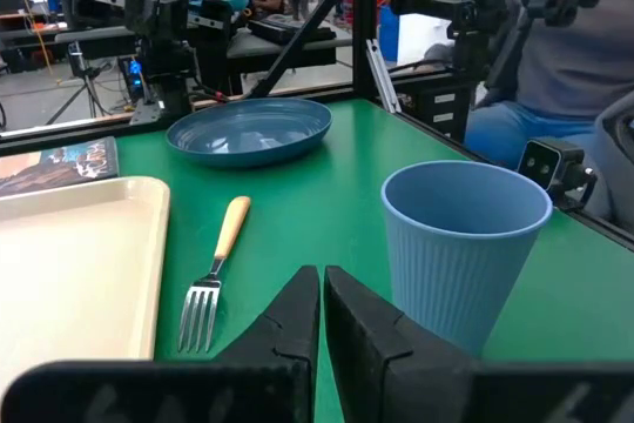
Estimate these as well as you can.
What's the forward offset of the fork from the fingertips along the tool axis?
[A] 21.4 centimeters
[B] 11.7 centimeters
A
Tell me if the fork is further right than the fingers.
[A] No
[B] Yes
A
